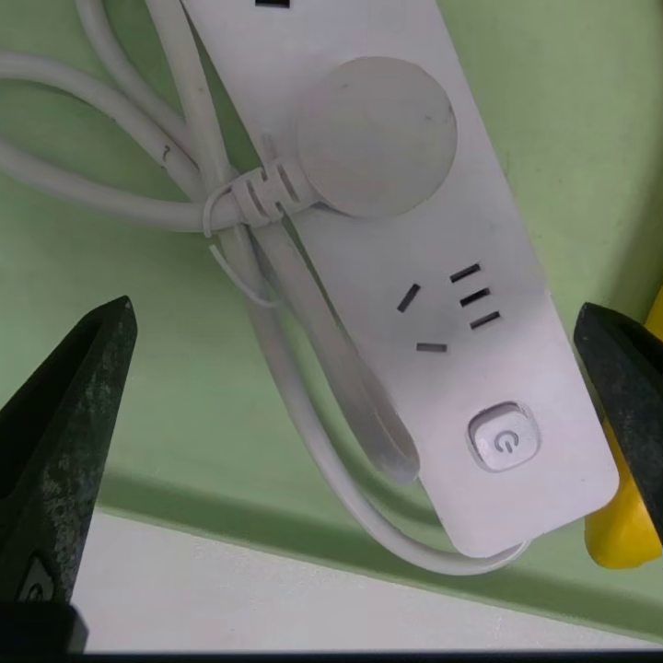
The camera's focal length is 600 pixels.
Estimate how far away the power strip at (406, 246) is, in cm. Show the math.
True size ~ 4.7 cm
Edge pixels: (324, 287), (510, 195)
Apparent size = sqrt((510 - 324)**2 + (287 - 195)**2) = 208 px
Distance = focal length * true size / apparent size = 600 * 4.7 / 208 = 13.6 cm
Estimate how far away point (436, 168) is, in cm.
11.7
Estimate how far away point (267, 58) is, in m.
0.125
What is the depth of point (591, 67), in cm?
15.5
